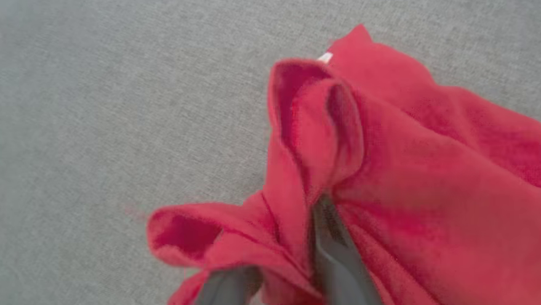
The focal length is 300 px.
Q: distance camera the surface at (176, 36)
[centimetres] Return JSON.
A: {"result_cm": 18.1}
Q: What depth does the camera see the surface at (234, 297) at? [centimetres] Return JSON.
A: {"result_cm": 6.6}
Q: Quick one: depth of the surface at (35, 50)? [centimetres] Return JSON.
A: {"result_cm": 21.3}
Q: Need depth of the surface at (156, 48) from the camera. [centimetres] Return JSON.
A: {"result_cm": 18.2}
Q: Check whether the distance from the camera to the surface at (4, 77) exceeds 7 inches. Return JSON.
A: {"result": true}
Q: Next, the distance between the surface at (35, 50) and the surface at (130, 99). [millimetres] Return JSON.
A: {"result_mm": 102}
